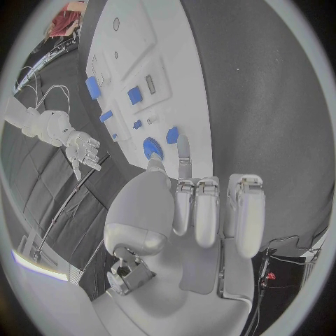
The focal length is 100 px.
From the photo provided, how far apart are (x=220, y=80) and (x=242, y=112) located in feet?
0.129

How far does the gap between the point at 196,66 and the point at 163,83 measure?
0.159ft

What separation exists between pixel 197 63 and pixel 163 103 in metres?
0.075

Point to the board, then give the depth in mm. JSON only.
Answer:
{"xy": [176, 83], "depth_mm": 111}

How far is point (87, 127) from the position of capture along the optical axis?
74.2 cm

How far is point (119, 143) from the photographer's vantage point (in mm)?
364

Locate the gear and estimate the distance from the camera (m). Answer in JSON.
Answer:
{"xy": [152, 148], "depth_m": 0.212}

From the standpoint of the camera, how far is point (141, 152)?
28.7 centimetres

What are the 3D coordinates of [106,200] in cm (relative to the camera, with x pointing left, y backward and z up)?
(75.4, -98.0, -30.4)

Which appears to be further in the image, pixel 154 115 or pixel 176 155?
pixel 176 155

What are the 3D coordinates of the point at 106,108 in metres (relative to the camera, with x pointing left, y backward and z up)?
(0.193, -0.235, 0.148)

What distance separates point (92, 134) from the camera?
0.793 m

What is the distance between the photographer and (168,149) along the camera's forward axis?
0.667 feet

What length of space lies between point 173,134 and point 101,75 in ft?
0.679

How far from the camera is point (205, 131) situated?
0.426 feet

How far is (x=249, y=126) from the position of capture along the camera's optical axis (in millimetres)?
89

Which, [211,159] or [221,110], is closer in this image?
[221,110]

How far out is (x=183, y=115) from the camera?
0.135m
